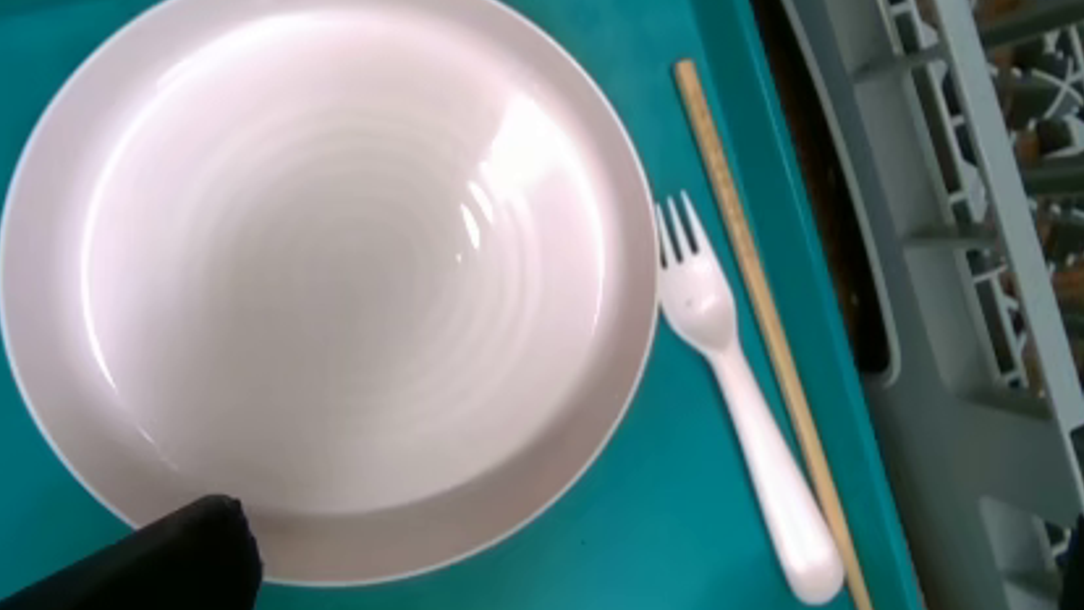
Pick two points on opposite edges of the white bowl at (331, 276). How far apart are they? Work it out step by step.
Real span ≈ 18.4 cm
Edge pixels: (28, 148), (634, 388)
Span in the image = √((634 − 28)² + (388 − 148)²) = 652 px
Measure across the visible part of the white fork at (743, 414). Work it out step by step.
Real span ≈ 15.6 cm
Edge pixels: (657, 204), (821, 604)
Span in the image = √((821 − 657)² + (604 − 204)²) = 432 px
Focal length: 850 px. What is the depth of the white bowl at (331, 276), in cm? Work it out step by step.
Depth = focal length × real span / span in the image = 850 × 18.4 / 652 = 24.0 cm
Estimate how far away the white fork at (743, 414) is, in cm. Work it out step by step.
Depth = focal length × real span / span in the image = 850 × 15.6 / 432 = 30.7 cm
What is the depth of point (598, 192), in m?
0.28
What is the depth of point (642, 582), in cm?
29.6
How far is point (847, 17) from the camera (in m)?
0.25
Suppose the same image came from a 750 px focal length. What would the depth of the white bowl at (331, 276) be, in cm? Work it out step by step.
Depth = focal length × real span / span in the image = 750 × 18.4 / 652 = 21.2 cm
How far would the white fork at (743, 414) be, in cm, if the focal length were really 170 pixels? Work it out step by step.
Depth = focal length × real span / span in the image = 170 × 15.6 / 432 = 6.1 cm
